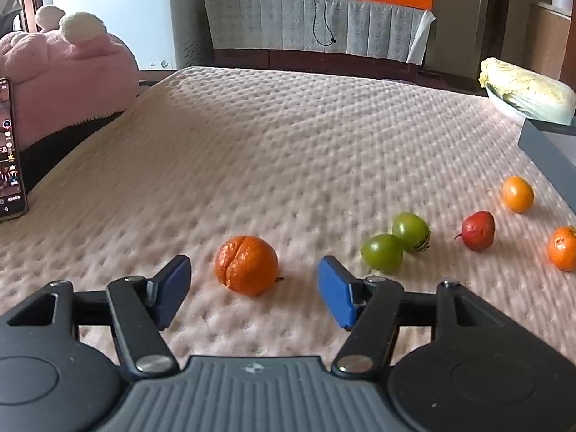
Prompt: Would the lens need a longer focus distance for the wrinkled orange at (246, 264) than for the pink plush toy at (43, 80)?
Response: No.

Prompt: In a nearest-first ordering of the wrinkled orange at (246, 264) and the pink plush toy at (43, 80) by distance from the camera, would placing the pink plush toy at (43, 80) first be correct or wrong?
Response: Wrong.

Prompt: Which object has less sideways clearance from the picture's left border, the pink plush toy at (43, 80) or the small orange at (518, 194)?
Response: The pink plush toy.

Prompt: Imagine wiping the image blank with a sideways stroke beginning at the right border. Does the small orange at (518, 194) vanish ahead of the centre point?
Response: Yes.

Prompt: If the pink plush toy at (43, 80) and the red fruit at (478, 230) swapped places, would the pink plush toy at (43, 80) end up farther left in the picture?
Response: No.

